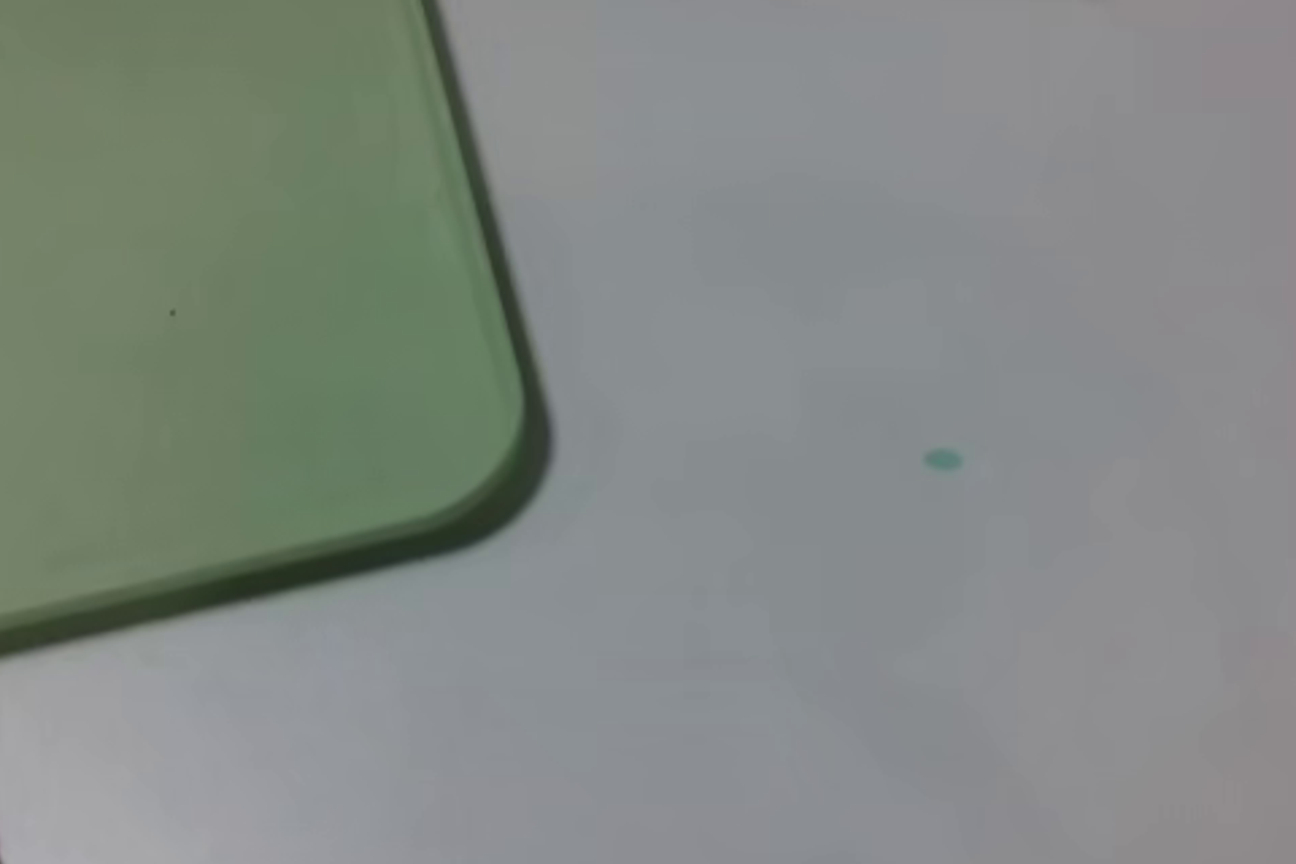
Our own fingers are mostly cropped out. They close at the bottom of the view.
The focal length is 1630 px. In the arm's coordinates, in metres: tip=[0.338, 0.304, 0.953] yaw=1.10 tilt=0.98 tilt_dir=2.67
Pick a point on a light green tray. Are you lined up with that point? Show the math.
Light green tray: at (60, 174)
Where the gripper would land if lowered vertically: below the image
Offset right in the image ≈ -0.157 m
Offset up in the image ≈ 0.273 m
Image right, in the arm's axes = (cos(yaw), sin(yaw)) = (cos(1.10), sin(1.10)) = (0.454, 0.891)
Image up, in the arm's axes = (-sin(yaw), cos(yaw)) = (-0.891, 0.454)
Move = offset right * image right + offset up * image up = -0.157 * (0.454, 0.891) + 0.273 * (-0.891, 0.454) = (-0.315, -0.016) m
New position = tip + move = (0.338, 0.304) + (-0.315, -0.016) = (0.023, 0.288) m
Length of the move = sqrt((-0.315)^2 + (-0.016)^2) = 0.315 m
Lined up (within 0.02 m)? 0.315 >= 0.02, so no
